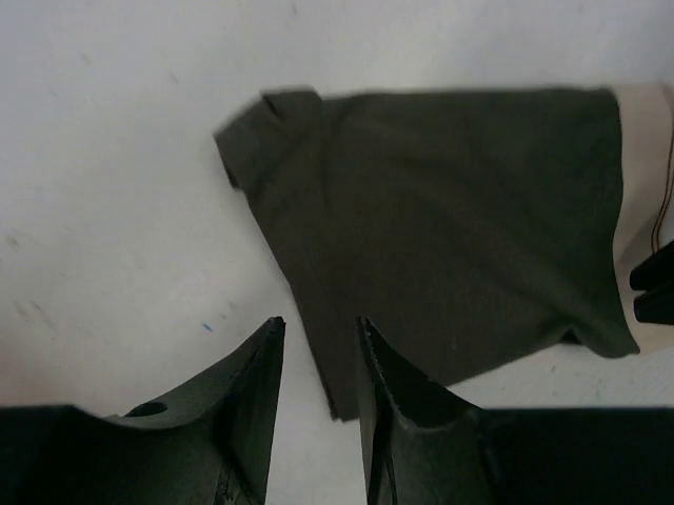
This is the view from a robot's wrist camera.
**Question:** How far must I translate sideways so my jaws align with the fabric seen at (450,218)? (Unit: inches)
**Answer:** I'd say 3 in right.

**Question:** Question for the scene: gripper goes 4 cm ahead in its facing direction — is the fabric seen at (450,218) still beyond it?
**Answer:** Yep.

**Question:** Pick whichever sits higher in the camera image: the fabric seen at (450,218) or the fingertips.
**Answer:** The fabric seen at (450,218) is higher in the camera image.

